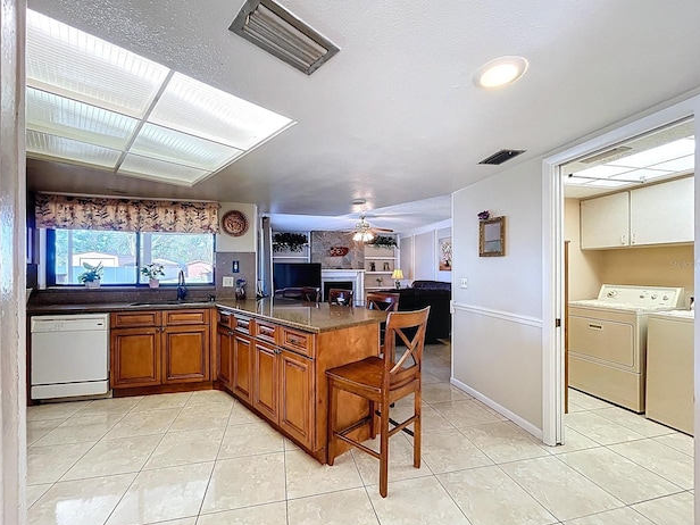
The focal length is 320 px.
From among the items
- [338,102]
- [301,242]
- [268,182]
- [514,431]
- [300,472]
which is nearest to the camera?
[338,102]

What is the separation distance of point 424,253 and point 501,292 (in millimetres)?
5318

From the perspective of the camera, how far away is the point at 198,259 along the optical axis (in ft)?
13.4

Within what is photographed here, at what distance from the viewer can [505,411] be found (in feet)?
9.14

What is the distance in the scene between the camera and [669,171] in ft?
9.25

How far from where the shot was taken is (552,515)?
1.68 metres

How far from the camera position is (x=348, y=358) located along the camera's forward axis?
2324 mm

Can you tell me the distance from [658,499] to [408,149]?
253 cm

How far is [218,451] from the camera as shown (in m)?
2.25

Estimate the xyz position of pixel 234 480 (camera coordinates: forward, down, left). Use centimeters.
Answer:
(195, 133, 70)

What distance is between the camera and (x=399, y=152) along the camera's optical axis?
231 cm

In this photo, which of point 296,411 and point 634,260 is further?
point 634,260

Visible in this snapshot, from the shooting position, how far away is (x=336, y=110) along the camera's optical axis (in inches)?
66.4

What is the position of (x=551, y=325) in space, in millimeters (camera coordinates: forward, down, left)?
(2361, 464, -1484)

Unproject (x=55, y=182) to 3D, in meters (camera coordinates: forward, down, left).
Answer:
(3.10, -0.78, 2.86)

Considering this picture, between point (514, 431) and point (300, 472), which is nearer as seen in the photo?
point (300, 472)

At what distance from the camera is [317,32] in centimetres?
113

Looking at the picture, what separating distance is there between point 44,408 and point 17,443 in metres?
3.65

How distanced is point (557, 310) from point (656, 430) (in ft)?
4.48

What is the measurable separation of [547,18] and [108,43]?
1635 millimetres

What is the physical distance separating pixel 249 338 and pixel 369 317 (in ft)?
3.61

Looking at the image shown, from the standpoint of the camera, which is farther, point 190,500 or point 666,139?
point 666,139

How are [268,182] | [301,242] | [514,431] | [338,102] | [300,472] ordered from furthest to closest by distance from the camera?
[301,242] → [268,182] → [514,431] → [300,472] → [338,102]
